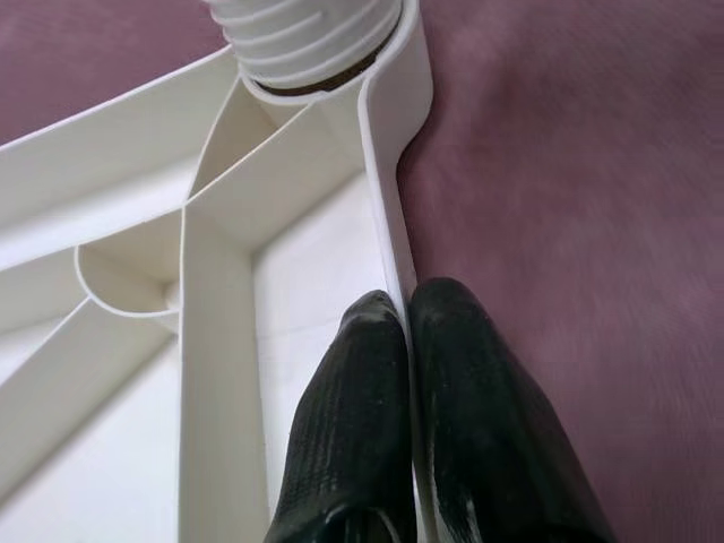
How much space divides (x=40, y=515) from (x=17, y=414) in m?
0.041

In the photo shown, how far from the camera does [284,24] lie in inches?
4.84

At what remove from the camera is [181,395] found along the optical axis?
120 mm

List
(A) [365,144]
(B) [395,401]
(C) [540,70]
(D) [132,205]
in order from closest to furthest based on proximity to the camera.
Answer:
(B) [395,401] < (A) [365,144] < (C) [540,70] < (D) [132,205]

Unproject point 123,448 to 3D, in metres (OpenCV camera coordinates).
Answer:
(-0.088, 0.065, 0.166)

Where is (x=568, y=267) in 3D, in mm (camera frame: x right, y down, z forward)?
(57, -1, 128)

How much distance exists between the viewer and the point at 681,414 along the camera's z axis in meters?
0.108

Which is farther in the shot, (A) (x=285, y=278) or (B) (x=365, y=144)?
(A) (x=285, y=278)

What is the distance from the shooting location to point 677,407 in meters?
0.108

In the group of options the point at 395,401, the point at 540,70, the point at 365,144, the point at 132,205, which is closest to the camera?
the point at 395,401

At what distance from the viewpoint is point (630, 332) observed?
0.384 feet

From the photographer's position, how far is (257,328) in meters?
0.157

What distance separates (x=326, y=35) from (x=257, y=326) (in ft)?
0.306

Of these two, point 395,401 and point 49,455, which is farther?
point 49,455

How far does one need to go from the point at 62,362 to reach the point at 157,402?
3.5 centimetres

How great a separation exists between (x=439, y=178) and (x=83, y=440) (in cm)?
16.4

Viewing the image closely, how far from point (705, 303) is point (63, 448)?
219 mm

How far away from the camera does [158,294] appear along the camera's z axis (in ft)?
0.560

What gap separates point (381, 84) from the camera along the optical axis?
0.124 meters

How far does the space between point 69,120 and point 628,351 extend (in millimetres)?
224

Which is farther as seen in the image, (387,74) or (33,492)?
(33,492)

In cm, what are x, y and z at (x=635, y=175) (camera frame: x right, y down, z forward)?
(7.7, -2.7, 13.0)

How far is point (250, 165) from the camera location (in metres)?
0.142
